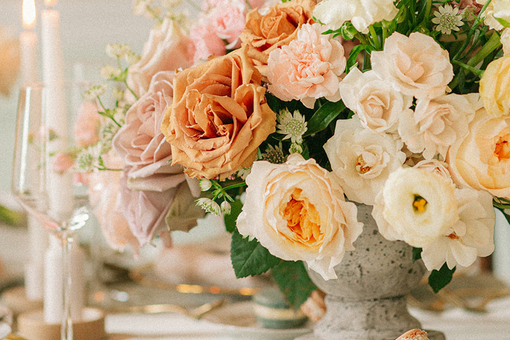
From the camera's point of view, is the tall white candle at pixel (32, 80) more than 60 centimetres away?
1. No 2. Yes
2
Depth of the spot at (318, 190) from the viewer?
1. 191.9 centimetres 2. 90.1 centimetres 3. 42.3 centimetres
2
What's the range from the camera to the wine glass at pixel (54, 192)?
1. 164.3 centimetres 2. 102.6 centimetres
2
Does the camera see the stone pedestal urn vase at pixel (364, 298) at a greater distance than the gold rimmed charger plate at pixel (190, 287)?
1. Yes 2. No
2
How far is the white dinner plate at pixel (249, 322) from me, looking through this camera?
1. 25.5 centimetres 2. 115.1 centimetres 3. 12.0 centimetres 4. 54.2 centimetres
2
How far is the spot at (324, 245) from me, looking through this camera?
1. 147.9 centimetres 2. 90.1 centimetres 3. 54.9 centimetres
2
